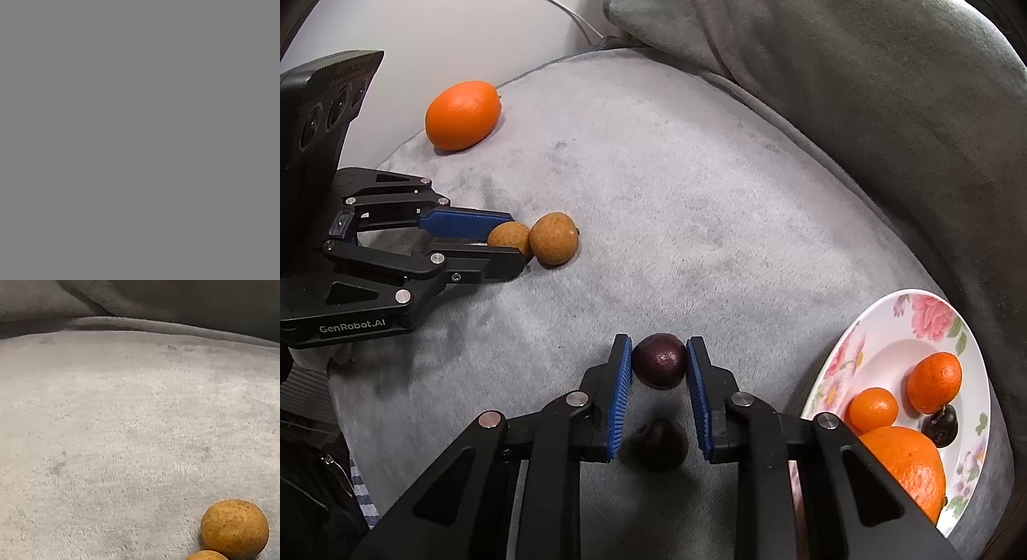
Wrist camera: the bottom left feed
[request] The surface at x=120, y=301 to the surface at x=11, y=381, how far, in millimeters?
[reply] Around 127 millimeters.
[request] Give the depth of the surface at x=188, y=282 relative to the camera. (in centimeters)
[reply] 26.6 centimeters.
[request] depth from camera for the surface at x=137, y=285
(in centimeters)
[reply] 27.3 centimeters.
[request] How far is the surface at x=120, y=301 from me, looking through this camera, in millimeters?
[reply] I'd estimate 285 millimeters.
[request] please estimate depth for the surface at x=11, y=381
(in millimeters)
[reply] I'd say 222 millimeters.
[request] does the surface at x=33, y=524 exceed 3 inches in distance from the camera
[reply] yes
